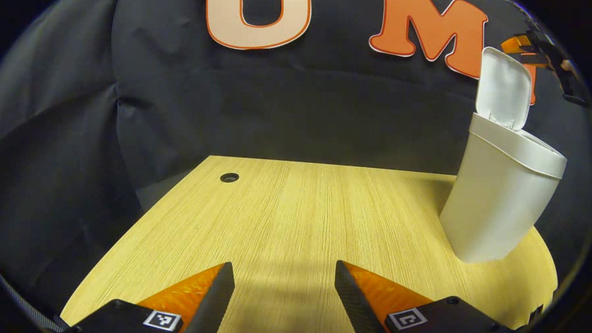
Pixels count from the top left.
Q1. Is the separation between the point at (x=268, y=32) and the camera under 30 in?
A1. yep

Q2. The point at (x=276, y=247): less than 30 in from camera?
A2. yep

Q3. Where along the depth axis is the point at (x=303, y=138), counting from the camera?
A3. Roughly 21.5 in.

